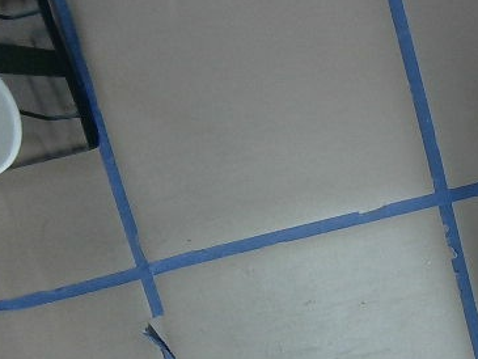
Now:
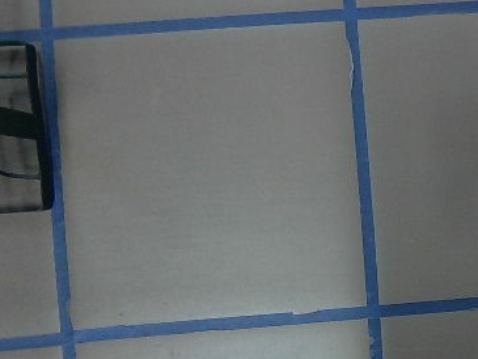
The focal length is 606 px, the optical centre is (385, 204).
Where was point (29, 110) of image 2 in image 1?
[50, 46]
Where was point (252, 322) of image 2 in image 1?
[319, 228]
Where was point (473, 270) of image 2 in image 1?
out of view
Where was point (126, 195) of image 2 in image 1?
[166, 119]
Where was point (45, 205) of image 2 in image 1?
[90, 143]
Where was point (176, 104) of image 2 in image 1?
[195, 11]
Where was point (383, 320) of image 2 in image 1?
[454, 205]
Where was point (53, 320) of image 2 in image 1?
[126, 256]
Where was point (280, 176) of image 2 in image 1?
[319, 68]
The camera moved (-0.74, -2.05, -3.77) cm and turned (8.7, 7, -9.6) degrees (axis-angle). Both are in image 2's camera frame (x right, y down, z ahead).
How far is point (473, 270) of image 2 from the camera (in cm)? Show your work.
Same point in image 1: out of view, so can't triangulate
Depth ≈ 48.8 cm
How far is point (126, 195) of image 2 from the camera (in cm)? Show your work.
Same point in image 1: (166, 119)
Lens distortion: small
Without the rotation = (166, 119) rotated by (-8.7, -7, 9.6) degrees = (93, 166)
Shift in x = 93 − 126 = -33 px
Pixels from centre = 93 − 385 = -292 px
Depth = (focal length × move right − pixels from centre × move ahead) / shift = (606 × (-0.74) − (-292) × (-3.77)) / (-33) = (-448.44 − 1100.84) / (-33) = -1549.28 / (-33) = 46.9 cm
